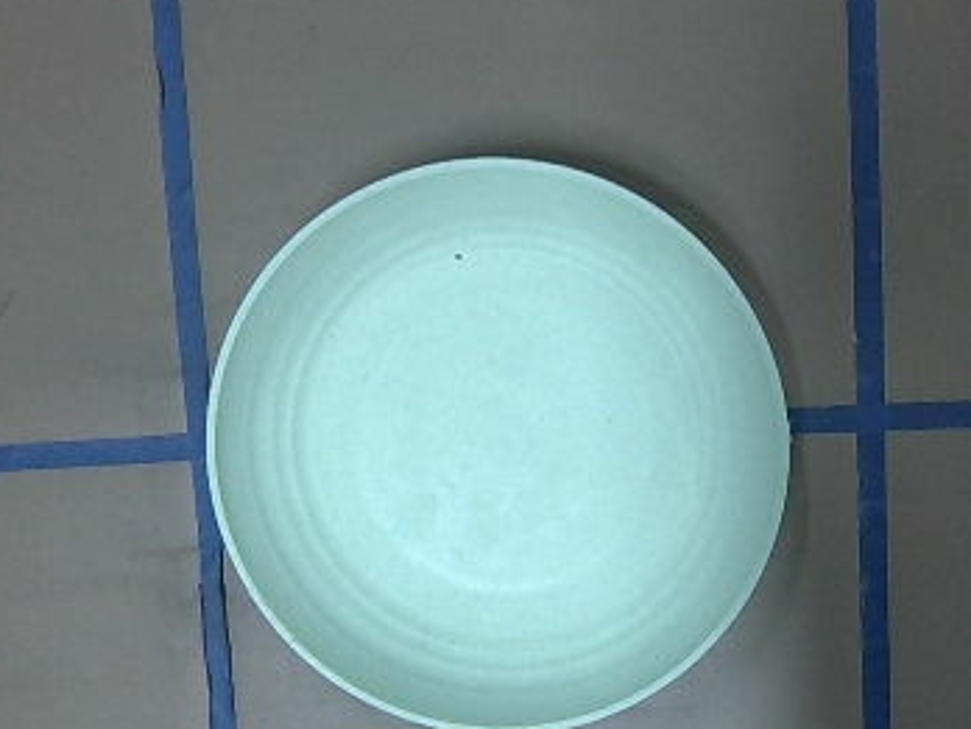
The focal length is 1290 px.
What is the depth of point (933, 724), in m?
0.475
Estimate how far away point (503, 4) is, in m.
0.456
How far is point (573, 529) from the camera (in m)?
0.470
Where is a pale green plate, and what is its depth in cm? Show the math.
Position in the image: (503, 490)
Opposite edges: (210, 445), (788, 445)
Size in the image = 788 - 210 = 578 px
Physical size: about 20.2 cm
Depth = focal length * physical size / size in the image = 1290 * 20.2 / 578 = 45.1 cm
